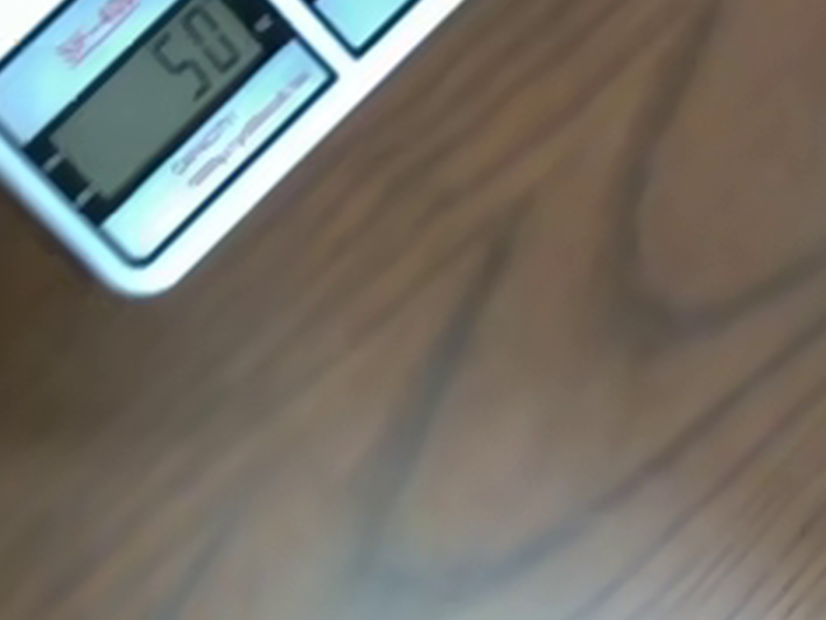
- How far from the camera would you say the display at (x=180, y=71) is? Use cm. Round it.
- 26 cm
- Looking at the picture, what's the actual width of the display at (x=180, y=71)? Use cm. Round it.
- 2 cm
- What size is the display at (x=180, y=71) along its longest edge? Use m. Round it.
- 0.05 m
